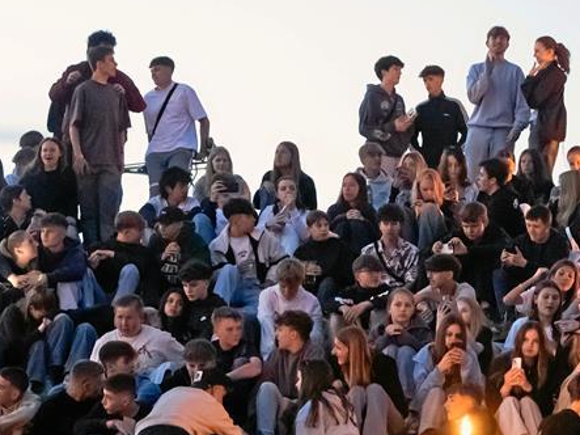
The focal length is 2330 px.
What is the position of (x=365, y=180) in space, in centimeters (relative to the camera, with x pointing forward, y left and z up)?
(1799, -58, 29)

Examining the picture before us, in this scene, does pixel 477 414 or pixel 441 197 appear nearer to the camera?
pixel 477 414

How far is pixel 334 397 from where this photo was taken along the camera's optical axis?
1505 centimetres

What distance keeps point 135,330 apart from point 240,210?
1.81 meters

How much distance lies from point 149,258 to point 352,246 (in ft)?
4.92

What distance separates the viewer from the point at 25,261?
1663cm

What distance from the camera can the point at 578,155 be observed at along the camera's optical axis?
19172 millimetres

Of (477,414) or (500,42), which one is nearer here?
(477,414)

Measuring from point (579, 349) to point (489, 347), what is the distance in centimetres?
87

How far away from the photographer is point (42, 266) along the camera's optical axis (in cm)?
1665

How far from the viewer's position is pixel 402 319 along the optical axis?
15.6 meters

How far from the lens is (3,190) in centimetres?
1800

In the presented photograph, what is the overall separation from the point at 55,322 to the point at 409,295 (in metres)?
2.43

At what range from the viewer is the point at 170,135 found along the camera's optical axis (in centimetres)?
1872

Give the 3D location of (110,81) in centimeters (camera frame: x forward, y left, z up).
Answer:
(1827, 140, 106)

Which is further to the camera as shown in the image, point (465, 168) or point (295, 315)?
point (465, 168)

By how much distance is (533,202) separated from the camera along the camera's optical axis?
18179 mm

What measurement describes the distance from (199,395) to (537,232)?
329cm

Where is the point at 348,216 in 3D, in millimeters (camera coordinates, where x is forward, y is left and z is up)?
(17249, -435, 5)

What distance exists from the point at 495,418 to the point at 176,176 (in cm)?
361

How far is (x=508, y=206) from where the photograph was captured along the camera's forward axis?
1760 cm
